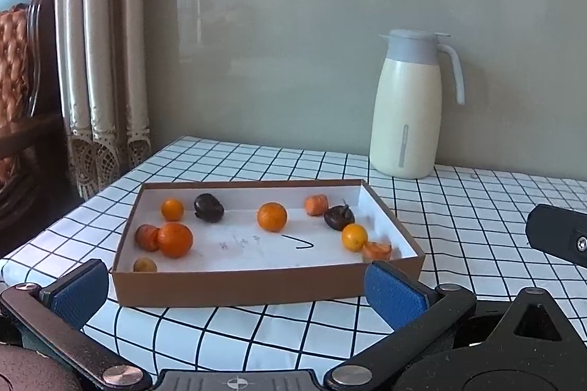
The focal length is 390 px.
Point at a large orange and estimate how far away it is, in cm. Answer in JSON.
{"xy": [175, 238], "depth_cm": 45.1}
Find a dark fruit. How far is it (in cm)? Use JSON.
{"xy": [207, 208], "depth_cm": 53.2}
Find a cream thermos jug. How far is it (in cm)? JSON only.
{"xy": [408, 101], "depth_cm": 63.9}
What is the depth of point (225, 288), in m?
0.38
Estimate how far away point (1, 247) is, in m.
0.76
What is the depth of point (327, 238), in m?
0.51
